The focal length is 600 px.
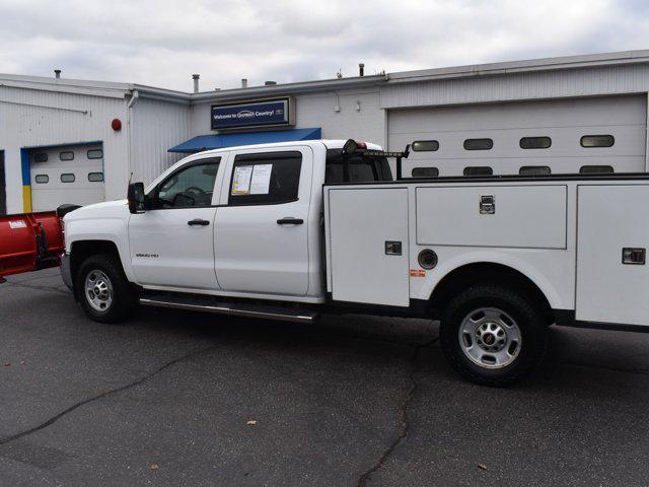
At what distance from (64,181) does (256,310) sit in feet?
42.2

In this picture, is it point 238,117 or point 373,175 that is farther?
point 238,117

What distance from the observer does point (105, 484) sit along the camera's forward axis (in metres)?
3.34

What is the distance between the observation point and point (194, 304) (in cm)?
613

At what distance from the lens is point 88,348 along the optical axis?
607cm

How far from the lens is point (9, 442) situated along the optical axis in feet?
12.7

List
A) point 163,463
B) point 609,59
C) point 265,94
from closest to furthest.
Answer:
point 163,463
point 609,59
point 265,94

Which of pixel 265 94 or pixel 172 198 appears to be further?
pixel 265 94

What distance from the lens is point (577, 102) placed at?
11.5 m

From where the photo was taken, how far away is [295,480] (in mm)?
3385

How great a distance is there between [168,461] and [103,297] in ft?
12.7

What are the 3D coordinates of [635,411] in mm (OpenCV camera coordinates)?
(2267, 1224, 4371)

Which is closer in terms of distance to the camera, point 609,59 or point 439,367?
point 439,367

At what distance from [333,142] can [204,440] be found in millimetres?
3132

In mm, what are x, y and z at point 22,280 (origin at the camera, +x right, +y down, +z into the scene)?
(-5261, 646, 10453)

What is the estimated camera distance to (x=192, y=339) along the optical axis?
642cm

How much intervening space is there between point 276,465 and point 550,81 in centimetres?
1013

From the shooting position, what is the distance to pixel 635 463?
3.56m

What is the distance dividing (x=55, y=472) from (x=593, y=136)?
35.9 feet

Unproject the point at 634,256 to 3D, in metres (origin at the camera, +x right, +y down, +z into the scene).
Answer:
(2.18, 0.09, 4.22)

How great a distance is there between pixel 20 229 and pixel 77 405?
13.3ft

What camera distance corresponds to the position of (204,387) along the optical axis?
16.2ft

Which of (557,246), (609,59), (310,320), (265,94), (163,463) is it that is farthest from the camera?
(265,94)
